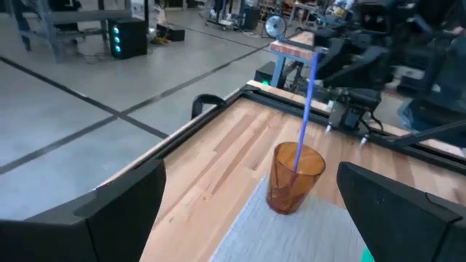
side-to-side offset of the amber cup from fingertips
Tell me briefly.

From here, 8.6 centimetres to the right.

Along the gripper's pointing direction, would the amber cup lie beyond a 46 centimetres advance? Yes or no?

no

